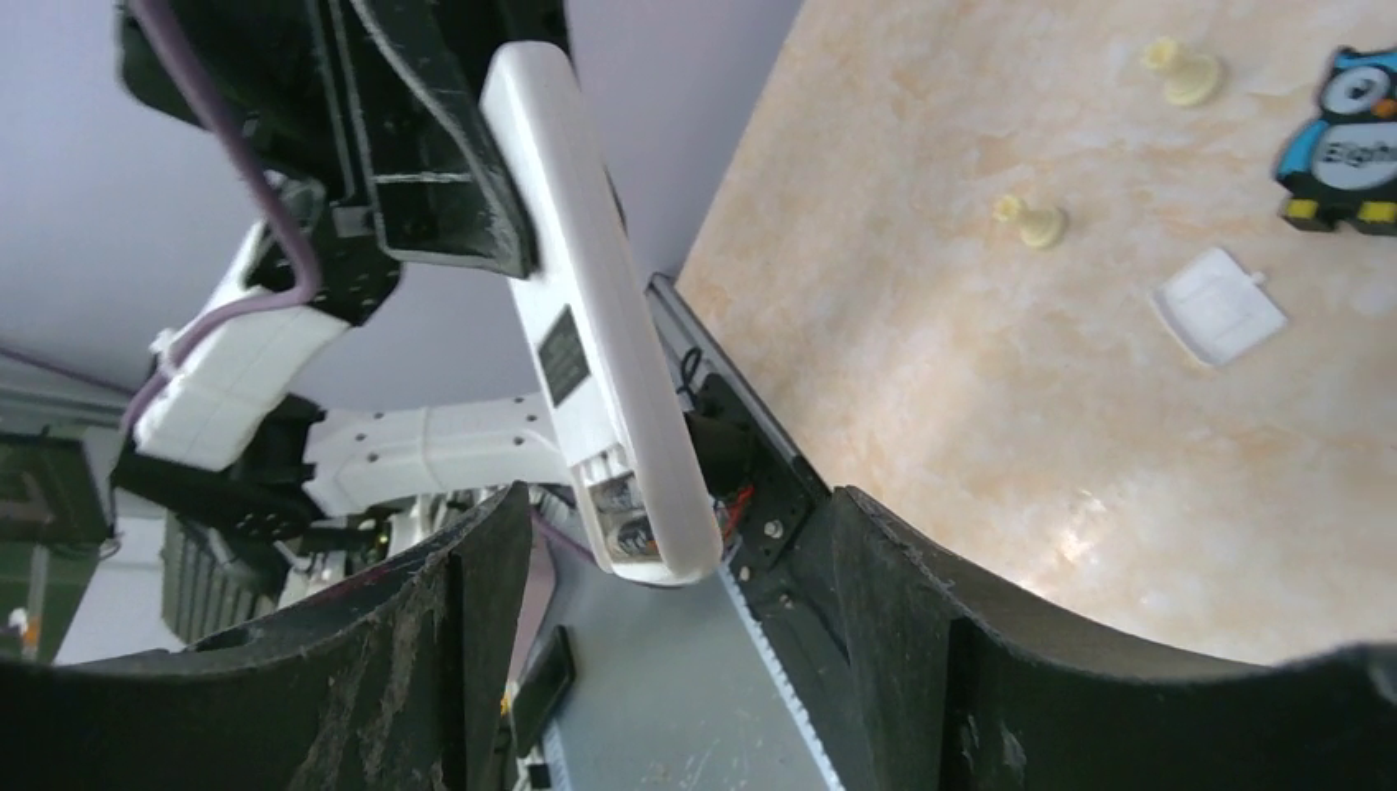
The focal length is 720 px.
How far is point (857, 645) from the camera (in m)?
0.125
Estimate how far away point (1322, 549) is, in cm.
27.0
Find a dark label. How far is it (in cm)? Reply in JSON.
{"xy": [560, 350], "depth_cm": 17.7}
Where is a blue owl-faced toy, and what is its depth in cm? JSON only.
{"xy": [1336, 168], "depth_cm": 27.3}
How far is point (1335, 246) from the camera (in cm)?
28.4
